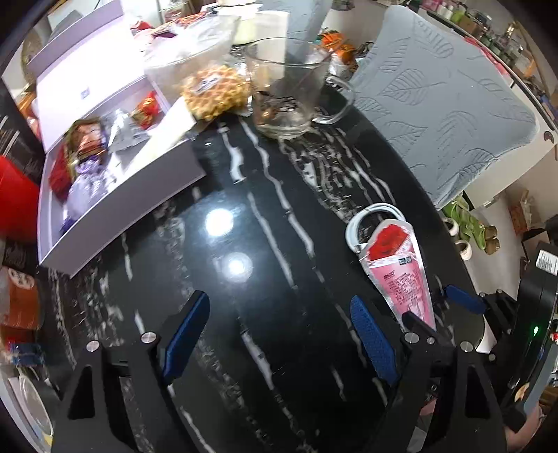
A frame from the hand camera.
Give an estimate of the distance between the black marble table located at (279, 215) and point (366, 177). roughly 11.5 centimetres
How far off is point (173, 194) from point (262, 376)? roughly 20.3 centimetres
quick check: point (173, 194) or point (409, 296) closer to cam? point (409, 296)
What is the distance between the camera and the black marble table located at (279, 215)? roughly 20.9 centimetres
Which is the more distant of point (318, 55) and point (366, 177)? point (366, 177)
